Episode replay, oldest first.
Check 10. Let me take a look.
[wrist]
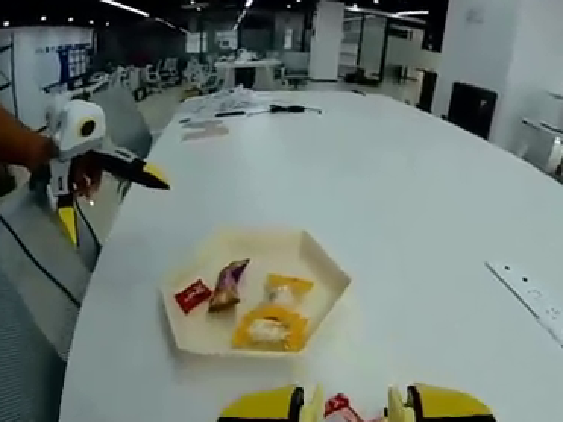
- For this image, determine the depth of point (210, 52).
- 21.0 feet
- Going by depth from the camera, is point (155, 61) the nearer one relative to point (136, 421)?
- No
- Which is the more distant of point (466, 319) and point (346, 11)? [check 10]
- Point (346, 11)
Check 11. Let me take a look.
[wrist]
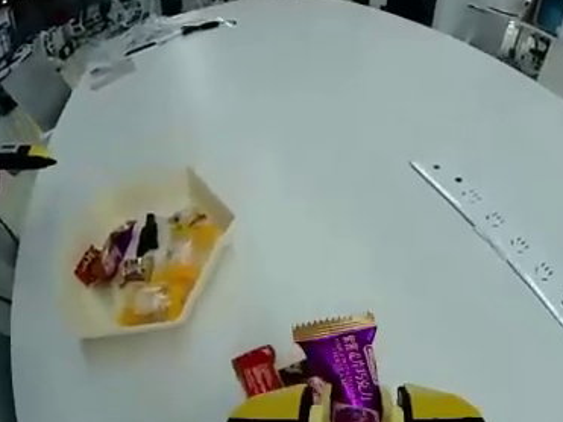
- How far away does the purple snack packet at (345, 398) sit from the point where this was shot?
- 0.4 feet
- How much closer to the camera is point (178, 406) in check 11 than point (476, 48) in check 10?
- 7.0 feet
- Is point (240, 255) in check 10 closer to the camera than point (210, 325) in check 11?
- No
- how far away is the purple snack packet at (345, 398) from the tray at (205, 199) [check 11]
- 0.9 feet
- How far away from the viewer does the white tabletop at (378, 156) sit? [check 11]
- 1.3 feet
